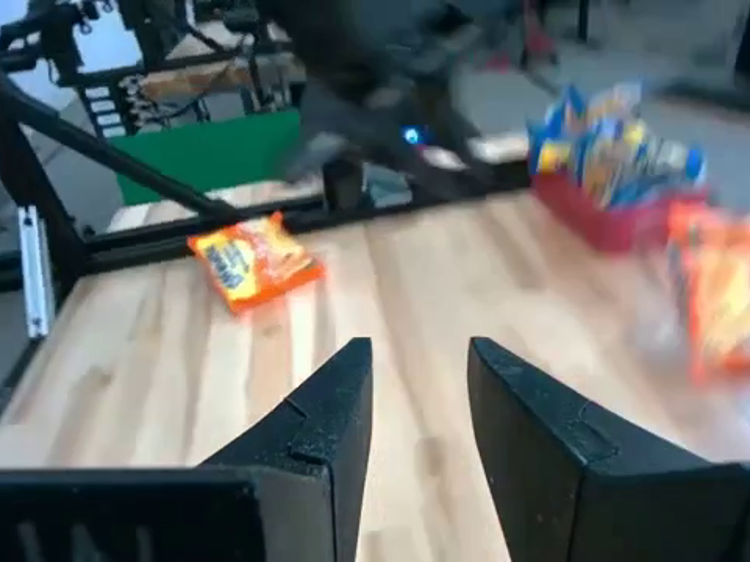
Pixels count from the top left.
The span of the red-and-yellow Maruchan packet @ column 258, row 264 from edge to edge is 10 cm.
